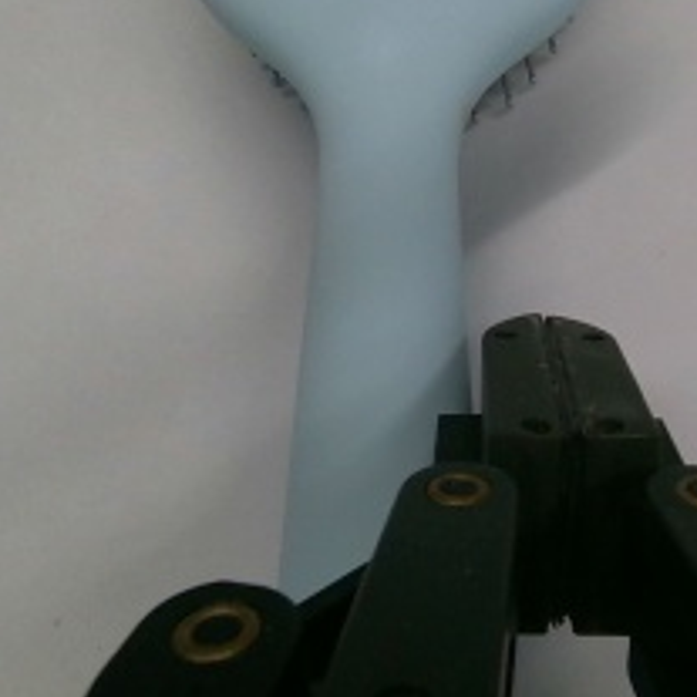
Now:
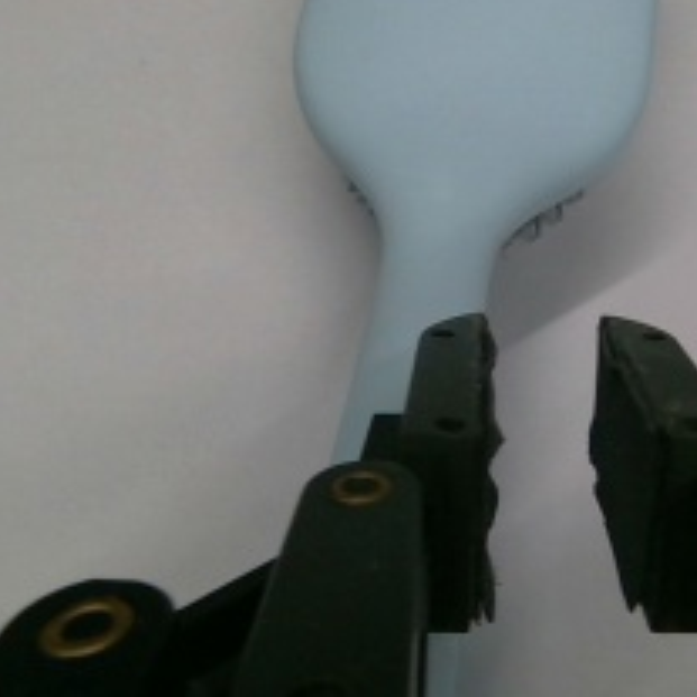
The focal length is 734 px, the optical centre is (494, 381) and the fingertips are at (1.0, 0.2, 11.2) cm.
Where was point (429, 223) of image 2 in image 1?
[373, 120]
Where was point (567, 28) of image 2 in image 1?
out of view
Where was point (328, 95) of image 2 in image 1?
out of view
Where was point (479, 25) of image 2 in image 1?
out of view
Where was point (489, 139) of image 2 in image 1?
out of view
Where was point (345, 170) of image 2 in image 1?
[264, 58]
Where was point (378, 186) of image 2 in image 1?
[309, 79]
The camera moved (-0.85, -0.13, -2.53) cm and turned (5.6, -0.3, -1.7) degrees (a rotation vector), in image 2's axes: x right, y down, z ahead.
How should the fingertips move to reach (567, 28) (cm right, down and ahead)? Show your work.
In image 1: out of view, so can't triangulate
Depth ≈ 14.3 cm
Right of the camera = (x − centre x) × depth ÷ focal length = (567 − 494) × 14.3 ÷ 734 = 1.4 cm
Down from the camera = (y − centre y) × depth ÷ focal length = (28 − 381) × 14.3 ÷ 734 = -6.9 cm
From the fingertips = (right, down, depth) − fingertips = (1.4, -6.9, 14.3) − (1.0, 0.2, 11.2) = (0.4, -7.1, 3.1) cm
Is that point where the fingertips would close? no
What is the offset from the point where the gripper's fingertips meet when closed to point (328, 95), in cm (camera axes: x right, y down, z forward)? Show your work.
In image 1: out of view, so can't triangulate
Depth ≈ 13.8 cm
Right of the camera = (x − centre x) × depth ÷ focal length = (328 − 494) × 13.8 ÷ 734 = -3.1 cm
Down from the camera = (y − centre y) × depth ÷ focal length = (95 − 381) × 13.8 ÷ 734 = -5.4 cm
From the fingertips = (right, down, depth) − fingertips = (-3.1, -5.4, 13.8) − (1.0, 0.2, 11.2) = (-4.1, -5.6, 2.6) cm
Is that point where the fingertips would close? no
